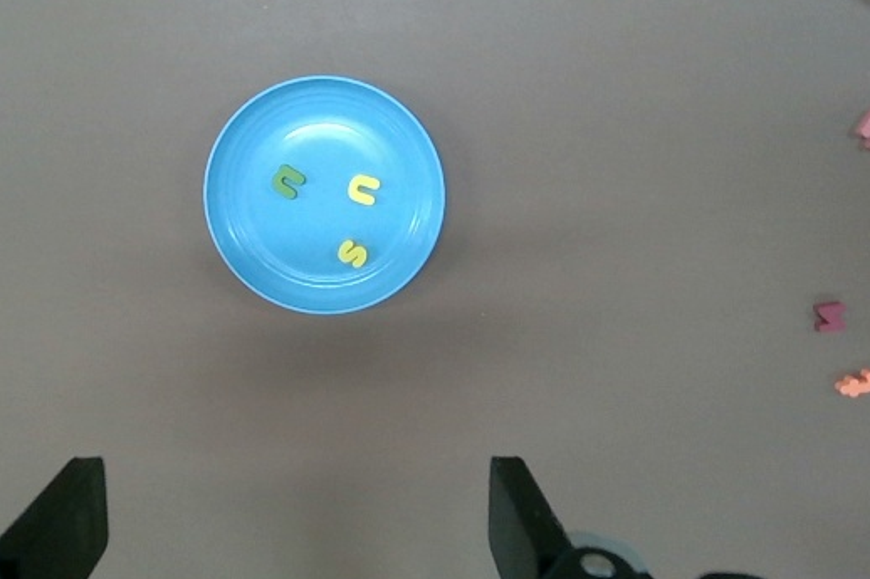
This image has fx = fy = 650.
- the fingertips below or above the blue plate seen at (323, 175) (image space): below
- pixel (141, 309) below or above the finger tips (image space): above
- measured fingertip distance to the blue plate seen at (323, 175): 16 inches
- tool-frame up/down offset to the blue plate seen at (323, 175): up by 3 inches
